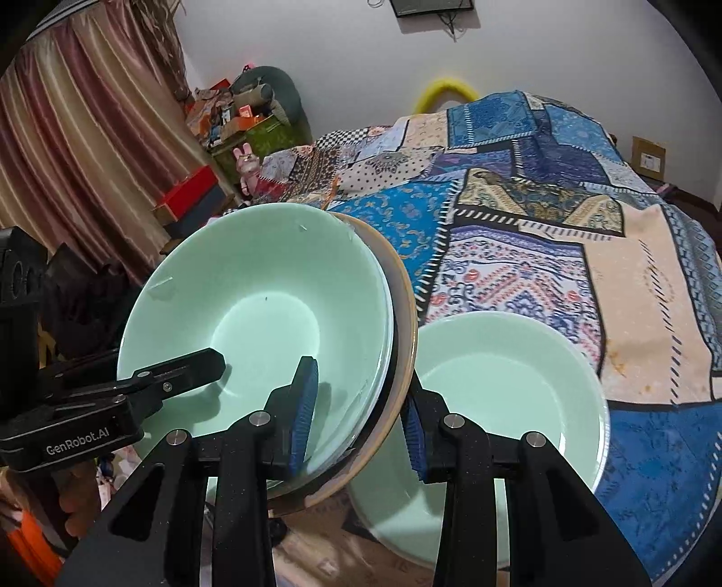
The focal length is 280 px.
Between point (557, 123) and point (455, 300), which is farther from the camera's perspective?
point (557, 123)

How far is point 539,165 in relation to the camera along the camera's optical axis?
396 millimetres

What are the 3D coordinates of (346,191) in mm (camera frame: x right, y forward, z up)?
(-15, 625, 256)

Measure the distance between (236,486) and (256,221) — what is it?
0.134 metres

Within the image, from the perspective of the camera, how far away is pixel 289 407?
0.082m

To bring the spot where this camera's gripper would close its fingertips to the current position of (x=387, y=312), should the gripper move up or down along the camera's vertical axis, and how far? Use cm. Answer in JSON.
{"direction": "up", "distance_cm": 3.2}

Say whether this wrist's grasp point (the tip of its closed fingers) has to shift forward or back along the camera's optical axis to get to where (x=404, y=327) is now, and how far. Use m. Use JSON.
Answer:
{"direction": "back", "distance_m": 0.032}

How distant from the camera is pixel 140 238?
1.220 metres

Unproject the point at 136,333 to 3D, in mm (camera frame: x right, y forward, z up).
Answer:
(-129, 129, -19)

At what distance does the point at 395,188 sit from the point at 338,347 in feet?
1.117

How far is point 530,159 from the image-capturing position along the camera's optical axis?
43.2 cm

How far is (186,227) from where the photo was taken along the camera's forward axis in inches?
35.40

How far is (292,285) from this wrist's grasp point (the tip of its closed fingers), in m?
0.064

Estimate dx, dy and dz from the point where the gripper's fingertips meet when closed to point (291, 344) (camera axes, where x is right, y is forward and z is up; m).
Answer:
(-0.035, 0.020, 0.012)

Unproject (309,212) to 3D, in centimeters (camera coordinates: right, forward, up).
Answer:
(-2.1, 13.1, 4.3)

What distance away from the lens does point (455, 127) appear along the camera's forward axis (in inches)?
25.18

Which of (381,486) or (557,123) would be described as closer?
(381,486)

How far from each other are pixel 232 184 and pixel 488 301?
1.724m

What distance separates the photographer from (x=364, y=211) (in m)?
0.401

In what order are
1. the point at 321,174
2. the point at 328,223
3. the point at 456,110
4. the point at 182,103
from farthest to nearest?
the point at 182,103, the point at 321,174, the point at 456,110, the point at 328,223

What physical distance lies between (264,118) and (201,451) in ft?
5.896

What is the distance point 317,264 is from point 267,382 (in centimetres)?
6.9

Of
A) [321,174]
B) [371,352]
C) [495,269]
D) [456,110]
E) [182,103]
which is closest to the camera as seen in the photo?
[371,352]

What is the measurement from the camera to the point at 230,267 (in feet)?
0.524

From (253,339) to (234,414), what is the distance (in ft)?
0.150

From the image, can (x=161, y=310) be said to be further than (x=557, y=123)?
No

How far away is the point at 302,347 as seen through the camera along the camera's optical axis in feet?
0.482
